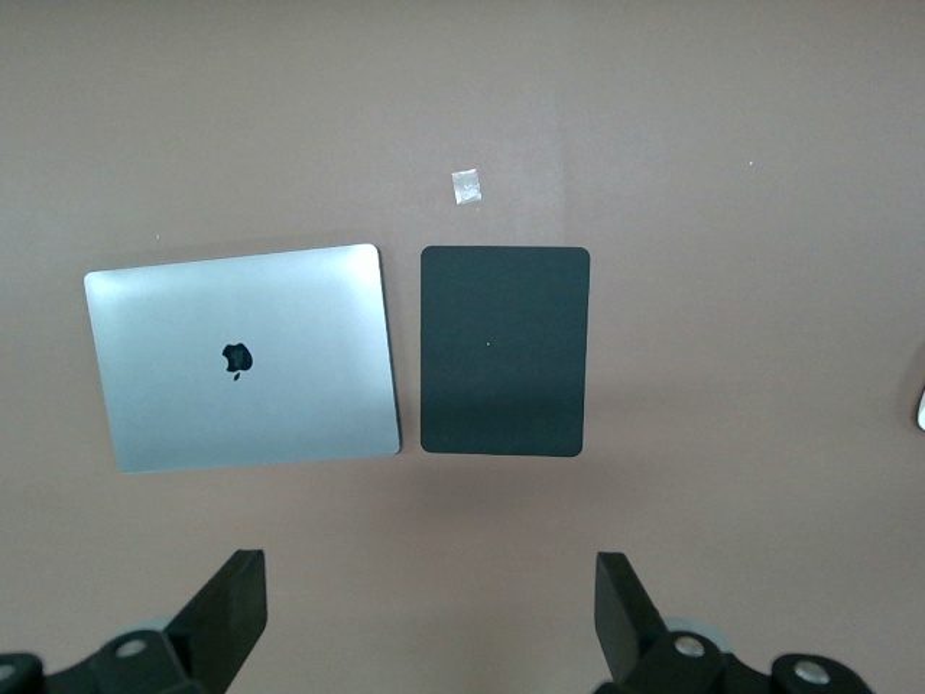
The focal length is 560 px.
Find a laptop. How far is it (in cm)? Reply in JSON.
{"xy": [252, 360], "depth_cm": 56.4}
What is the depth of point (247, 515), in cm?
60.2
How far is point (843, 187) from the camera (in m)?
0.518
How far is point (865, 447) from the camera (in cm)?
55.1
